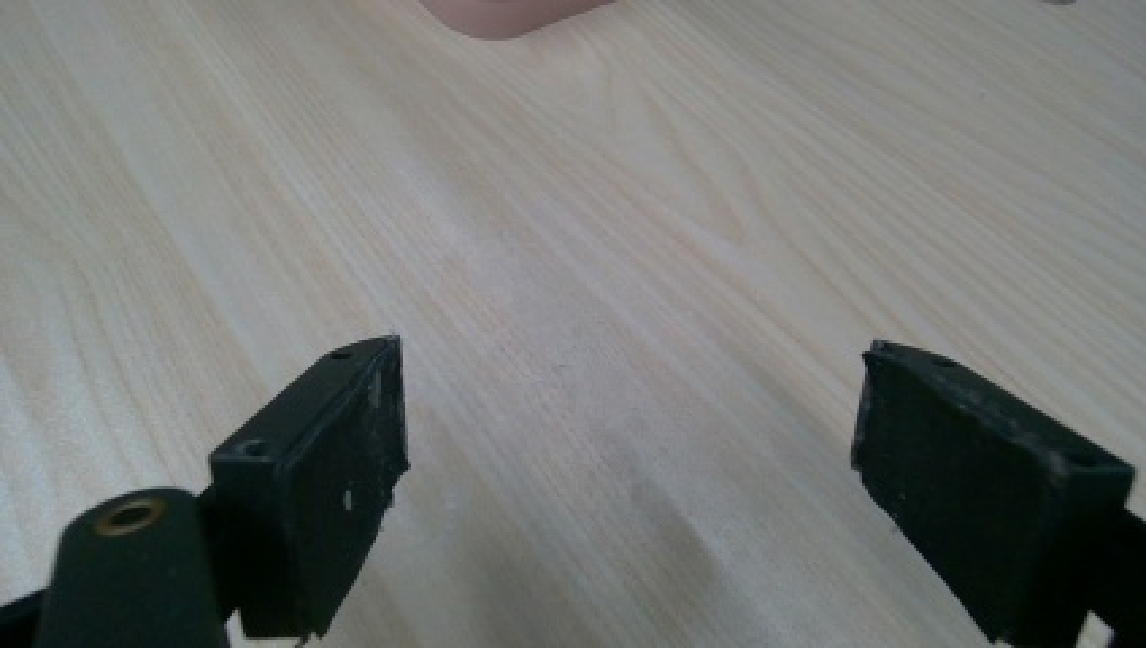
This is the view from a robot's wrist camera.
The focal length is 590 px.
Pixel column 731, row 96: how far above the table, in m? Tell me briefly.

Pixel column 731, row 96 is 0.000 meters above the table.

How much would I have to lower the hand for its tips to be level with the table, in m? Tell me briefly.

The fingertips are 0.035 meters off the table.

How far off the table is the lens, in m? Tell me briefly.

The camera is 0.134 meters above the table.

